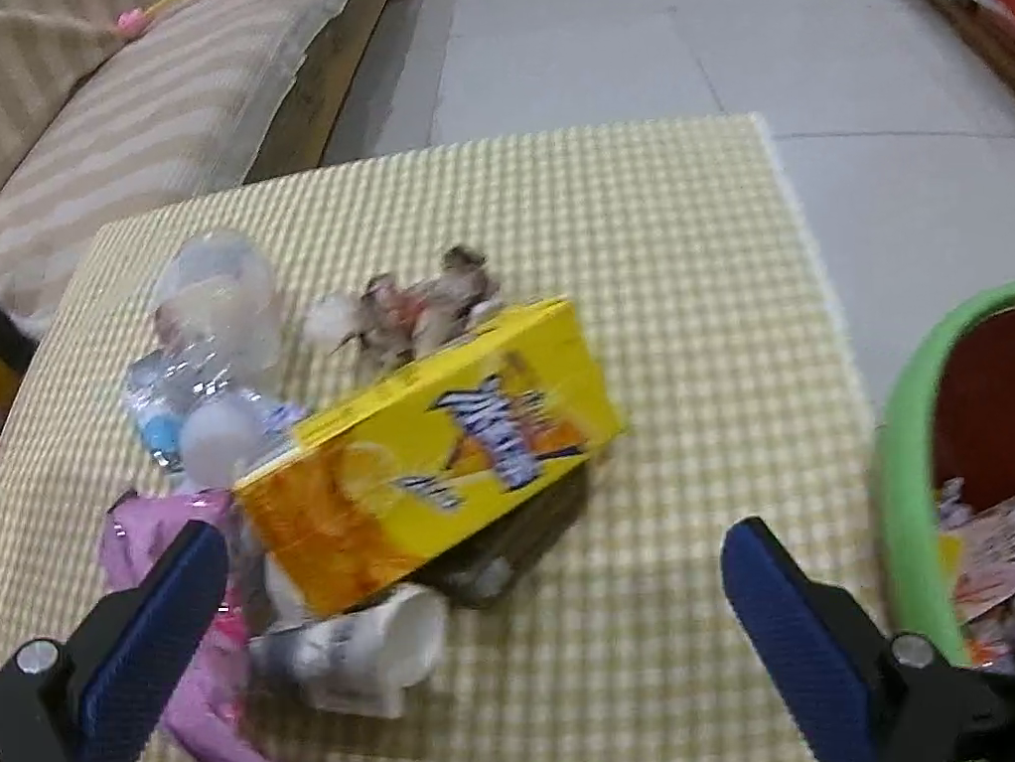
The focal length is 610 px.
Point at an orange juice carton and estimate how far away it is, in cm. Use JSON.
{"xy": [393, 475], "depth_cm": 19.0}
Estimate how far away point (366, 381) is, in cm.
29.4
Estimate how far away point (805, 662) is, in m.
0.07
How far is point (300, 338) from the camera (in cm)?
32.4
